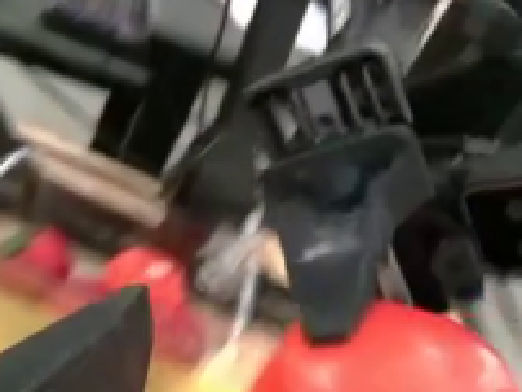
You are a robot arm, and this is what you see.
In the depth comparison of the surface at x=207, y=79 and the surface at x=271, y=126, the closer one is the surface at x=271, y=126.
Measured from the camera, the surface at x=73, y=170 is 0.687 m away.
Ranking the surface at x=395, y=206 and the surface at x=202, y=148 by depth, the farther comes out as the surface at x=202, y=148.
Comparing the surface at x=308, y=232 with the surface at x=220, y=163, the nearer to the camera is the surface at x=308, y=232.
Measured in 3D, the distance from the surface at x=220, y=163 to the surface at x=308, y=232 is 0.379 m.
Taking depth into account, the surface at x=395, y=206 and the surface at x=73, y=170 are 0.544 m apart.
